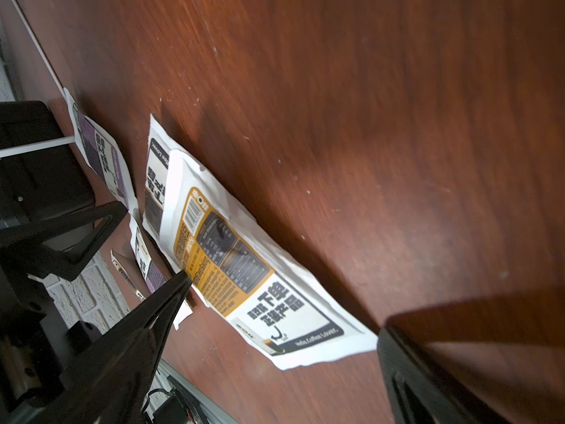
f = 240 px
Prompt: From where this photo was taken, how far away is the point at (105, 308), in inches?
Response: About 27.5 inches from the camera.

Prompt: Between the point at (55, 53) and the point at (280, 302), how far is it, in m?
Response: Looks like 0.329 metres.

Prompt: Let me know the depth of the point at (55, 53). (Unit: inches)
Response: I'd say 9.1 inches.

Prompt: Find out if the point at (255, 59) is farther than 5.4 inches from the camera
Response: No

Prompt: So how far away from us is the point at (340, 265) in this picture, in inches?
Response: Around 3.9 inches.

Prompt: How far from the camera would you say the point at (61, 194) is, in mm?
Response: About 353 millimetres.

